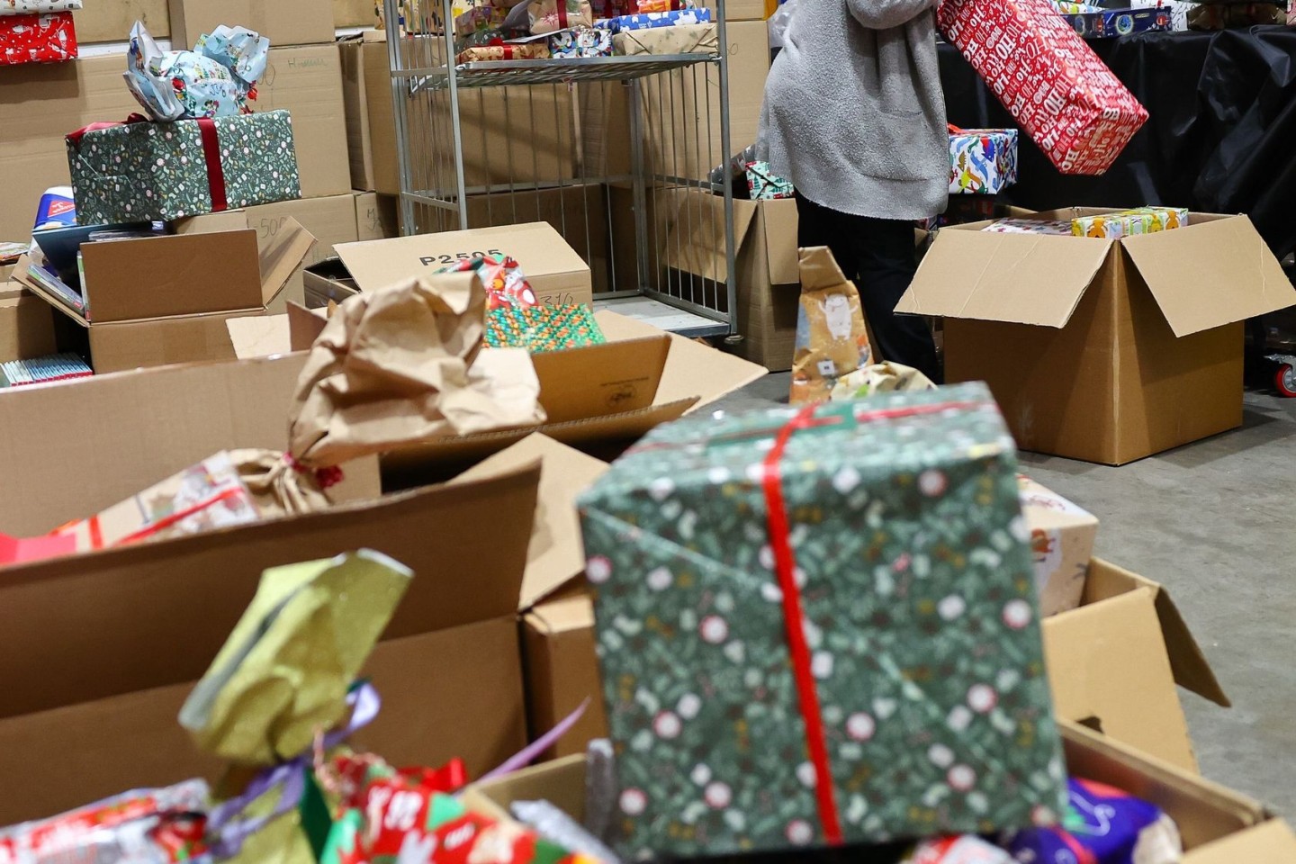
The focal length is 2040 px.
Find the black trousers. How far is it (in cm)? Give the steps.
Position in the image: (875, 277)
Edge pixels: (798, 193), (940, 382)
Apparent size = √((940 − 798)² + (382 − 193)²) = 236 px
Actual size ≈ 46.9 cm
Distance from the camera = focal length × actual size ÷ apparent size = 2040 × 46.9 ÷ 236 = 405.4 cm
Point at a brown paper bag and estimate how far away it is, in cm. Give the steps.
Position in the image: (409, 373)
Edge pixels: (292, 409), (523, 350)
Apparent size = √((523 − 292)² + (409 − 350)²) = 238 px
Actual size ≈ 25.3 cm
Distance from the camera = focal length × actual size ÷ apparent size = 2040 × 25.3 ÷ 238 = 216.9 cm
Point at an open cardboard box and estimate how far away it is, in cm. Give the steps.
Position in the image: (171, 292)
Edge pixels: (62, 312), (309, 250)
Apparent size = √((309 − 62)² + (312 − 250)²) = 255 px
Actual size ≈ 42.9 cm
Distance from the camera = focal length × actual size ÷ apparent size = 2040 × 42.9 ÷ 255 = 343.2 cm
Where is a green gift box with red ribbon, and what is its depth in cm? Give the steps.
Position in the image: (182, 166)
Edge pixels: (73, 176), (296, 156)
Apparent size = √((296 − 73)² + (176 − 156)²) = 224 px
Actual size ≈ 37.8 cm
Distance from the camera = focal length × actual size ÷ apparent size = 2040 × 37.8 ÷ 224 = 344.2 cm
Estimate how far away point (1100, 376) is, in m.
3.696
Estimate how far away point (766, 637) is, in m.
1.894
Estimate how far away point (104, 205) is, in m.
3.481
